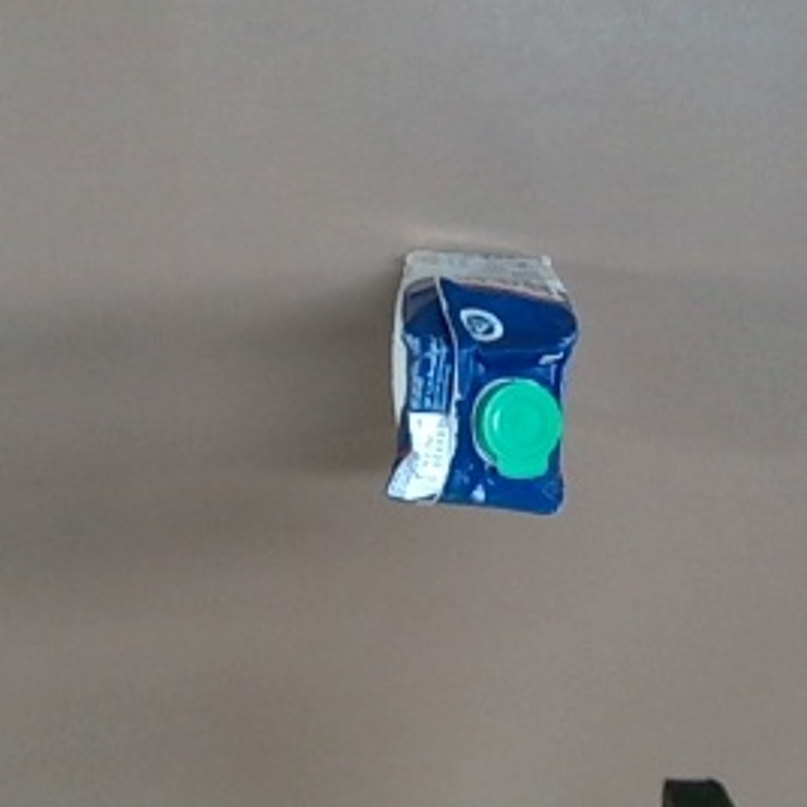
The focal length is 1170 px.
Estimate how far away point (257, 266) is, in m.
0.614
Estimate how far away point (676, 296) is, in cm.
61.0
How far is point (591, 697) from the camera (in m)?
0.661
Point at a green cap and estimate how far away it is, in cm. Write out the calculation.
Pixel: (519, 417)
Endpoints: (517, 380), (517, 477)
Size in pixels = 477 - 380 = 97 px
Physical size ~ 3.5 cm
Distance = focal length * physical size / size in pixels = 1170 * 3.5 / 97 = 42.2 cm
